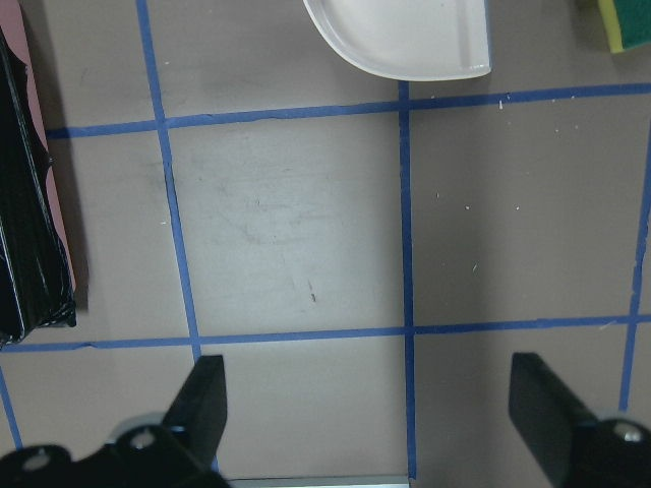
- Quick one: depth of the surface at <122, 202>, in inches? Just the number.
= 19.4
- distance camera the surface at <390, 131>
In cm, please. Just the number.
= 46.4
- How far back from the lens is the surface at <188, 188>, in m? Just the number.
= 0.485
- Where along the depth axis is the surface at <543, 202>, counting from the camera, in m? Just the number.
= 0.478
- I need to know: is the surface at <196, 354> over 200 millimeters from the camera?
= Yep
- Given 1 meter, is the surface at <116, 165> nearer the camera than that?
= Yep
